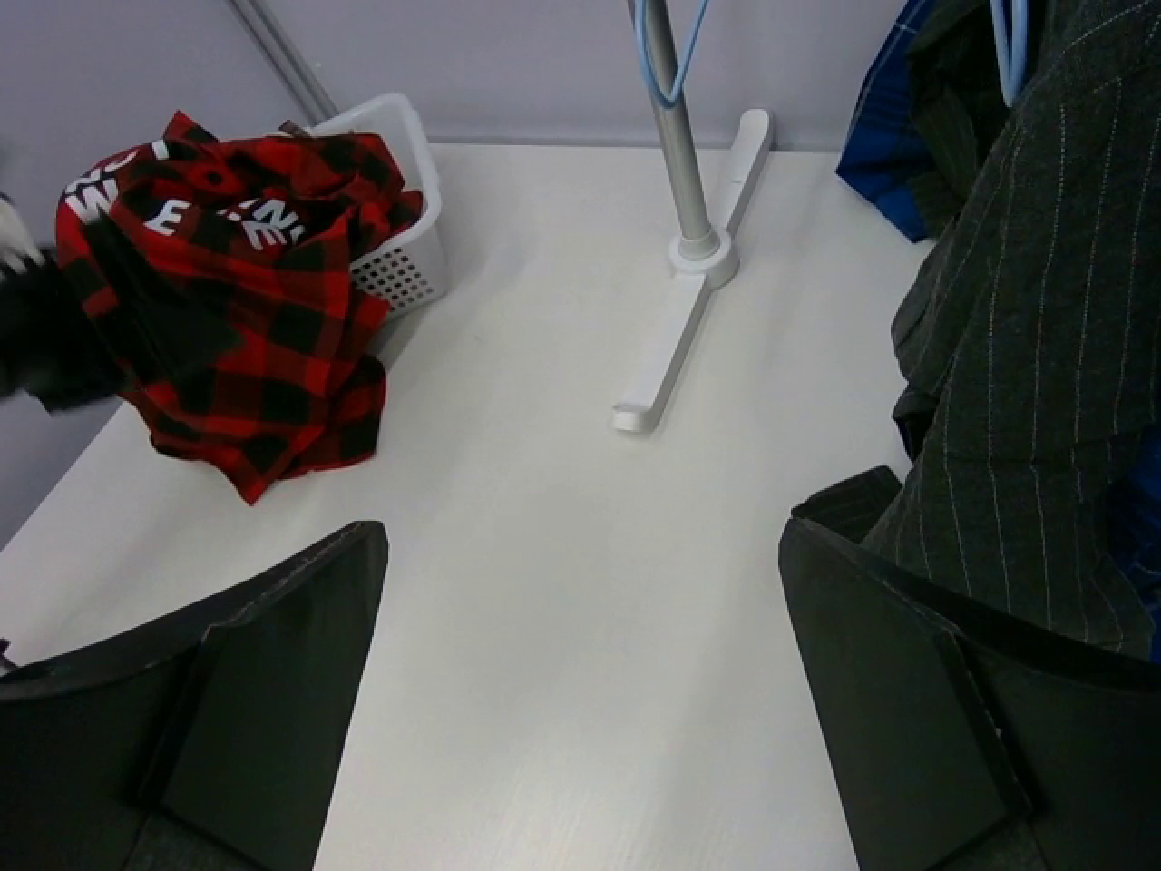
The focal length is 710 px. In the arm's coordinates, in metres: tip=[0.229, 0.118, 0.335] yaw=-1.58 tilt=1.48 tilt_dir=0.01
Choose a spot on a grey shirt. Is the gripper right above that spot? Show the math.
Grey shirt: at (1034, 401)
Going straight down, the gripper lands at: (757, 787)
Offset right in the picture ≈ 0.114 m
Offset up in the picture ≈ 0.050 m
Picture right, in the arm's axes = (cos(yaw), sin(yaw)) = (cos(-1.58), sin(-1.58)) = (-0.009, -1.000)
Picture up, in the arm's axes = (-sin(yaw), cos(yaw)) = (1.000, -0.009)
Move = offset right × picture right + offset up × picture up = 0.114 × (-0.009, -1.000) + 0.050 × (1.000, -0.009) = (0.049, -0.114) m
New position = tip + move = (0.229, 0.118) + (0.049, -0.114) = (0.278, 0.004) m
Distance to move = √(0.049² + (-0.114)²) = 0.124 m
Lined up (within 0.02 m)? 0.124 ≥ 0.02, so no
